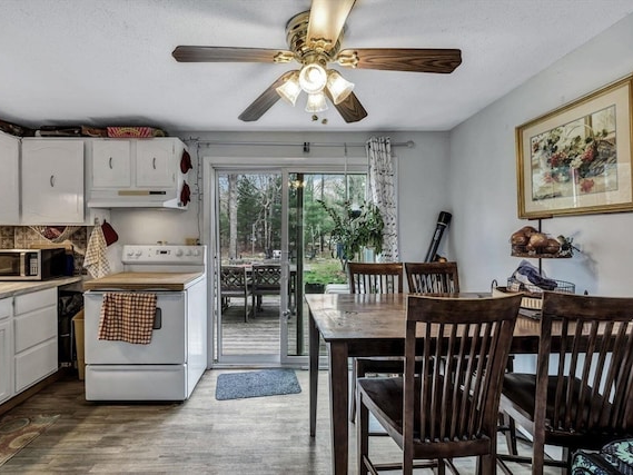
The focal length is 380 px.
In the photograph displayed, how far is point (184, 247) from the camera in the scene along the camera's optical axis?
352cm

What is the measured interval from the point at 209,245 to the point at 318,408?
1.78 metres

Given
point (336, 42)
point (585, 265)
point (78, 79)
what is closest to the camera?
point (336, 42)

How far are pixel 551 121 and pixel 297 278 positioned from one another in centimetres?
247

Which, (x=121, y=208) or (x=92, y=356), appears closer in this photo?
(x=92, y=356)

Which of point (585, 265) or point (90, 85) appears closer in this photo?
point (585, 265)

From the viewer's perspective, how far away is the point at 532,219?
2.46m

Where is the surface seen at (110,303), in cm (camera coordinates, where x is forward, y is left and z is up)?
(280, 153, -49)

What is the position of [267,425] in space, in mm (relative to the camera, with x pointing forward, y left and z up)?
(2632, 339, -1297)

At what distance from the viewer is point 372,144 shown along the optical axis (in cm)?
363

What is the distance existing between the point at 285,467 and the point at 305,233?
214 centimetres

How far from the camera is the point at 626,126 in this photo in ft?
5.79

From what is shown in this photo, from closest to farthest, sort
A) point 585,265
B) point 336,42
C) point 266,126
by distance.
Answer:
1. point 336,42
2. point 585,265
3. point 266,126

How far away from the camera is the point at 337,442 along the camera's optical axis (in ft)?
5.14

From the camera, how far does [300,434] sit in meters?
2.52

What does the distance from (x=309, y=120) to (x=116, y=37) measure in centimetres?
172

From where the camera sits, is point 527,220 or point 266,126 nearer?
point 527,220

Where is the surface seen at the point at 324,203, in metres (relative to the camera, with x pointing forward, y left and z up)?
(3.81, -0.08, 0.34)

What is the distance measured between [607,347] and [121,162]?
3466 mm

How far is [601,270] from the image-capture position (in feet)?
6.39

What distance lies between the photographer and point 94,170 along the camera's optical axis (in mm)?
3266

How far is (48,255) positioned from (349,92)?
295 cm

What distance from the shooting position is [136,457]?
2237 mm
